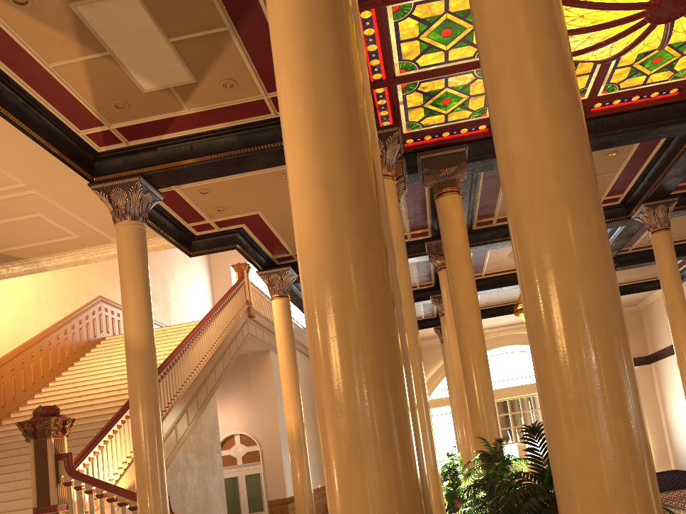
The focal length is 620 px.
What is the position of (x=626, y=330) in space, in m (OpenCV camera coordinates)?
(1.01, 0.25, 2.12)

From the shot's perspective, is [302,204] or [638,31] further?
[638,31]

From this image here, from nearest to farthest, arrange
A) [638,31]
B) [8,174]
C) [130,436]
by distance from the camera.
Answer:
1. [638,31]
2. [8,174]
3. [130,436]

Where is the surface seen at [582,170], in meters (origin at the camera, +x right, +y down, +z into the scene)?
(0.86, -0.31, 2.26)

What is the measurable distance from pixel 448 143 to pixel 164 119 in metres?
3.64

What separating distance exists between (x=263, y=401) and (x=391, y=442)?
16484mm

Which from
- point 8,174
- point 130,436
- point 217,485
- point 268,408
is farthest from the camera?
point 268,408

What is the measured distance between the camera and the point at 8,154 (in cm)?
804

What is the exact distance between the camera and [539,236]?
221 centimetres

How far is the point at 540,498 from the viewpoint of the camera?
247 centimetres

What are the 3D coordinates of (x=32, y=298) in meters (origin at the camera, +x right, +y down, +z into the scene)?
(-6.82, 0.96, 14.19)

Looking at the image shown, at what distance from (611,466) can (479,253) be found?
12.1 metres

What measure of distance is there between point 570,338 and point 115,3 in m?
5.24

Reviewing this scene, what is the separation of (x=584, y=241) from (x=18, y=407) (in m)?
13.3

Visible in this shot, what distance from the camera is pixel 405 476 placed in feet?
6.76

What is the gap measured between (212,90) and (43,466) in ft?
15.4

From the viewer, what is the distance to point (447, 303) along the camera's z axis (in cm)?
1132

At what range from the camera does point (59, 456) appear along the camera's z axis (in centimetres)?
737

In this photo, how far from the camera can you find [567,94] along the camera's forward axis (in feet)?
7.72

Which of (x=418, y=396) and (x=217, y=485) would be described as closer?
(x=418, y=396)

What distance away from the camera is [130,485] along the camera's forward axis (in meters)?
8.95

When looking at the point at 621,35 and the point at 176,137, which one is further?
the point at 176,137

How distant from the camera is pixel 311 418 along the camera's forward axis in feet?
73.0
